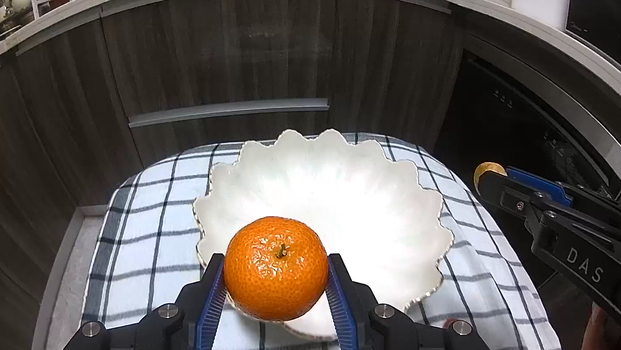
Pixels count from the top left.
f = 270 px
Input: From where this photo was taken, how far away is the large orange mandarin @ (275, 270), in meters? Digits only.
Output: 0.095
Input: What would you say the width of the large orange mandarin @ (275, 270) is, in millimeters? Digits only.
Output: 41
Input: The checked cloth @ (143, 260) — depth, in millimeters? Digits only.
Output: 297
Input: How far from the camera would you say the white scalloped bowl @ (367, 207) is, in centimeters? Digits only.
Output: 35.3
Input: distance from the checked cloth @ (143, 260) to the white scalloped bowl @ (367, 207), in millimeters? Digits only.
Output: 301
